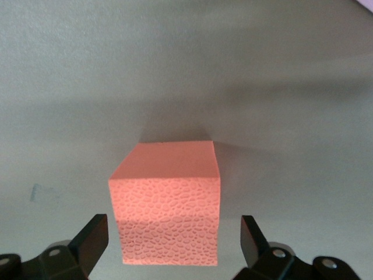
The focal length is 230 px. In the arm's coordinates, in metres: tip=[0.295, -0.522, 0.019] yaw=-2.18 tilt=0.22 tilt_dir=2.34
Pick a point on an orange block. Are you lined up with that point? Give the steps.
Orange block: pixel (165, 205)
Spot straight below the gripper: (174, 227)
Offset right in the image ≈ 0.002 m
Offset up in the image ≈ 0.041 m
Image right, in the arm's axes = (cos(yaw), sin(yaw)) = (cos(-2.18), sin(-2.18)) = (-0.572, -0.820)
Image up, in the arm's axes = (-sin(yaw), cos(yaw)) = (0.820, -0.572)
Move = offset right × image right + offset up × image up = 0.002 × (-0.572, -0.820) + 0.041 × (0.820, -0.572) = (0.032, -0.025) m
Target = tip + move = (0.295, -0.522) + (0.032, -0.025) = (0.327, -0.547) m
Length of the move = √(0.032² + (-0.025)²) = 0.041 m
Lined up (within 0.02 m)? 0.041 ≥ 0.02, so no
